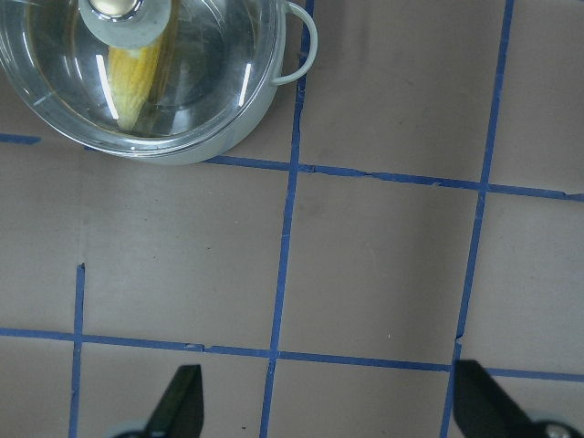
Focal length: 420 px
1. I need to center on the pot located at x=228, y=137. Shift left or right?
left
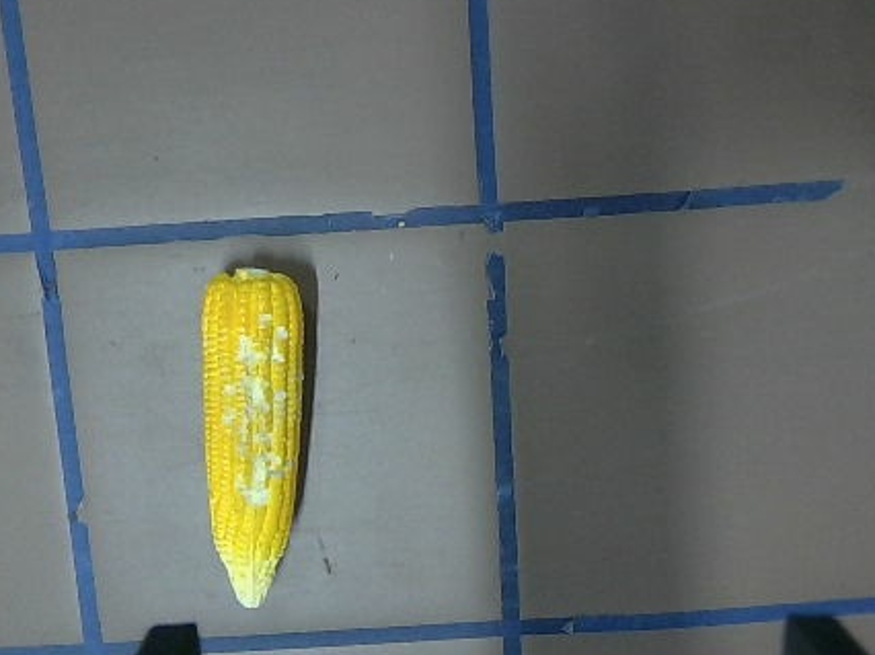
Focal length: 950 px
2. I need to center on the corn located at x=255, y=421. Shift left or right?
left
